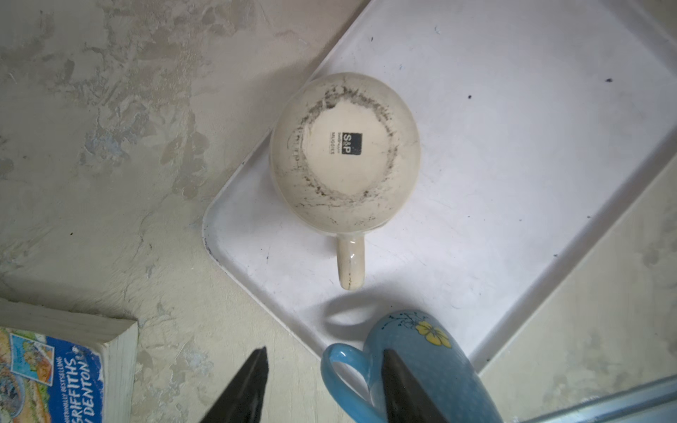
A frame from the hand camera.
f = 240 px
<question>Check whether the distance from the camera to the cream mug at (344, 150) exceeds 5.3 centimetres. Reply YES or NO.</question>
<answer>YES</answer>
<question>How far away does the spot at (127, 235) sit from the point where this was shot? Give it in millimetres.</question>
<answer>225</answer>
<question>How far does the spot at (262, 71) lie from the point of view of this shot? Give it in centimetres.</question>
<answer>21.5</answer>
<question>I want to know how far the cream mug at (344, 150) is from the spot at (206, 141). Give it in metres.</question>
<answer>0.155</answer>
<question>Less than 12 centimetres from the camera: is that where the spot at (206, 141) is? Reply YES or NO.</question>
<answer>NO</answer>
